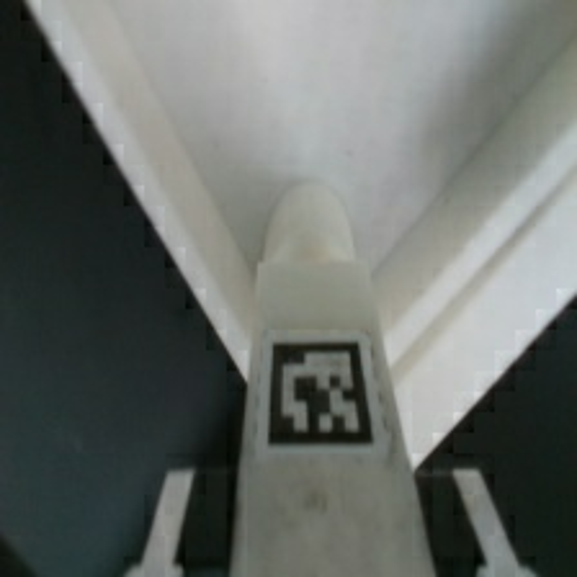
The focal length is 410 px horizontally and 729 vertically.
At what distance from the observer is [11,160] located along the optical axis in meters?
0.145

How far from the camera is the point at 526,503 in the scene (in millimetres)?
186

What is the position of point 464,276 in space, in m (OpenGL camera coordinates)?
(0.053, 0.001, -0.126)

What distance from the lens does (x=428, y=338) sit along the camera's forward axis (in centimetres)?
13.1

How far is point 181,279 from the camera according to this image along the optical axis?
0.157 metres

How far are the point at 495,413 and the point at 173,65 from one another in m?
0.149

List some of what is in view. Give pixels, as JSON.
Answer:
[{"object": "leg", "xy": [318, 336]}]

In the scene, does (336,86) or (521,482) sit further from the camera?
(521,482)

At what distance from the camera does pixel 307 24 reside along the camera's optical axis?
0.133 m

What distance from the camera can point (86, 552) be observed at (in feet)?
0.631

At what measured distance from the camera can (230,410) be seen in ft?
0.565

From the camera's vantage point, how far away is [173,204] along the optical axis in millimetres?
123

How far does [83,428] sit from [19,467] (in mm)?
34

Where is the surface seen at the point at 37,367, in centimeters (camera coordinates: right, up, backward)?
(-10.4, -1.9, -16.7)

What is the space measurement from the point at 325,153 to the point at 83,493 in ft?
0.452

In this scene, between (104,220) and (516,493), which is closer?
(104,220)

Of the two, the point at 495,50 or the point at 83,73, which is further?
the point at 495,50

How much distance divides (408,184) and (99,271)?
11.7 cm
